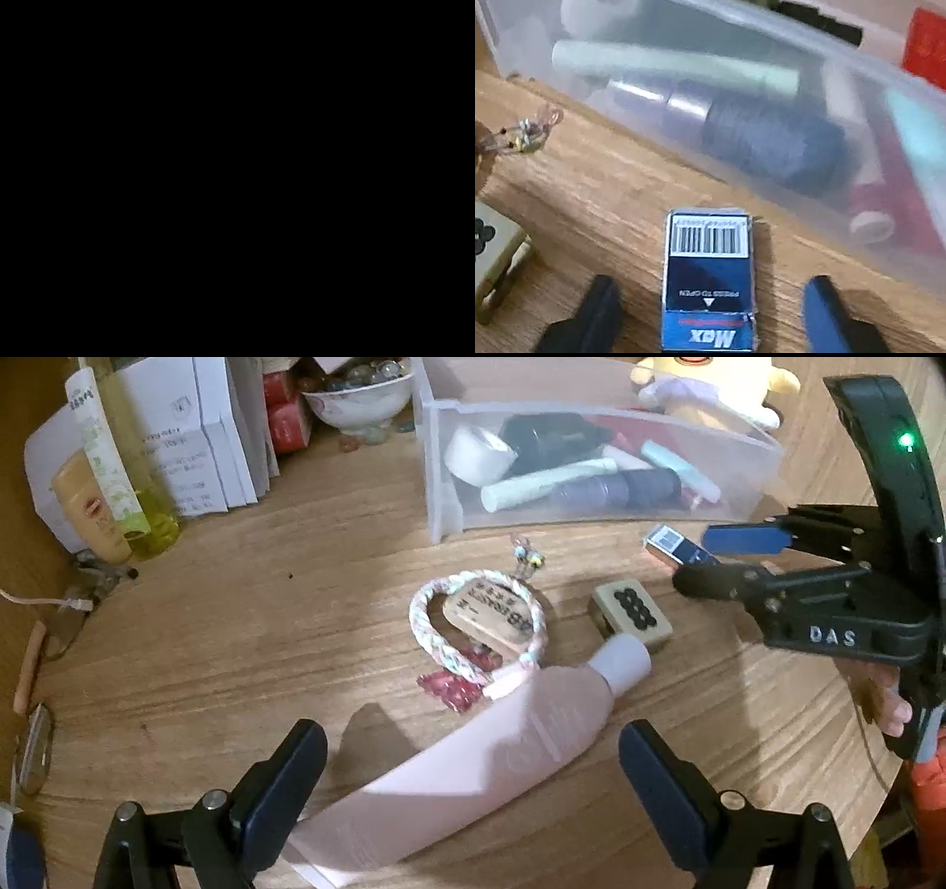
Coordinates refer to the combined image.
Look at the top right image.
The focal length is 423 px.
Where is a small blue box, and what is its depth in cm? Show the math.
Pixel: (710, 285)
Endpoints: (662, 283), (754, 285)
Apparent size = √((754 − 662)² + (285 − 283)²) = 92 px
Real size ≈ 2.8 cm
Distance = focal length × real size / apparent size = 423 × 2.8 / 92 = 12.9 cm
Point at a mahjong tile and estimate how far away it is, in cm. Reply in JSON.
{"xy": [475, 251], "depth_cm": 11.9}
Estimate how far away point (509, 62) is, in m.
0.185
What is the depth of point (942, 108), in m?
0.078
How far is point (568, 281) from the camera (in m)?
0.132
